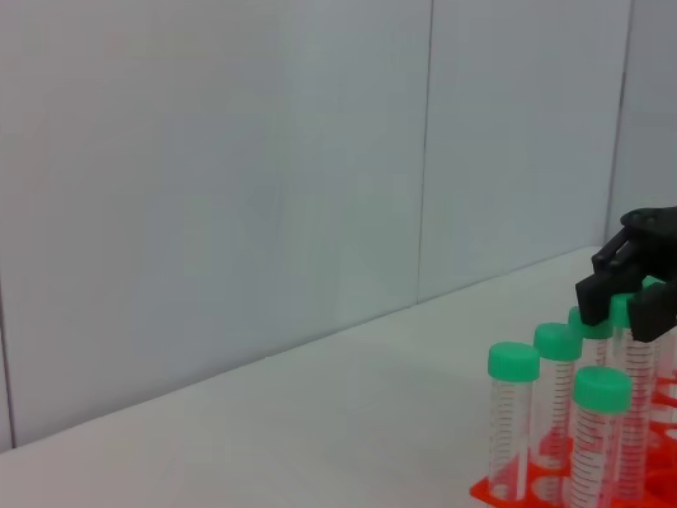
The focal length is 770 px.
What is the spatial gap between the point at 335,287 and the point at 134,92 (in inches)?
9.94

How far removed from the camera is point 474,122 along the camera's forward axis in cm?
75.9

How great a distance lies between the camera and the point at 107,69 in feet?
1.57

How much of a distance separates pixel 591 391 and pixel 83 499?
0.918 ft

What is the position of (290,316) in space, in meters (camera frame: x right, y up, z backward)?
(-0.040, -0.052, -0.637)

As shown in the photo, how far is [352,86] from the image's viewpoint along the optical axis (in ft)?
2.06

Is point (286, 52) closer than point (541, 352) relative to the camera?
No

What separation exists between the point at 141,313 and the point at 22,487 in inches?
5.52

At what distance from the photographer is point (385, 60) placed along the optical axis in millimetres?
651

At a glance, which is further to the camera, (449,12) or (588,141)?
(588,141)

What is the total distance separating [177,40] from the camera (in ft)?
1.67

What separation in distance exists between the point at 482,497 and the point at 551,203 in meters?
0.61

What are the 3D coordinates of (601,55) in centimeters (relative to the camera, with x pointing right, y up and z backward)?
(30.4, 23.0, -90.3)

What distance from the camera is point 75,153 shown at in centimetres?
47.7

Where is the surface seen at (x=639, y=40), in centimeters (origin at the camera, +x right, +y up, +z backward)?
(36.0, 25.7, -93.7)

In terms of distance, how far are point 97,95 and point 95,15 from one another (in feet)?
0.15

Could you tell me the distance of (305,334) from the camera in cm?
65.4

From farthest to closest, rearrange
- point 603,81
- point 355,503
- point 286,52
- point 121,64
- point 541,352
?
point 603,81, point 286,52, point 121,64, point 355,503, point 541,352

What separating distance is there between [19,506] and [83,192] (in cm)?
18.7

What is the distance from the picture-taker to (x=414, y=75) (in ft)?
2.23

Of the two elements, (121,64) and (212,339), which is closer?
(121,64)

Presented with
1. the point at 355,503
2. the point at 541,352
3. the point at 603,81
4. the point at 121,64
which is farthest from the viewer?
the point at 603,81

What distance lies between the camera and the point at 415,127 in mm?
698
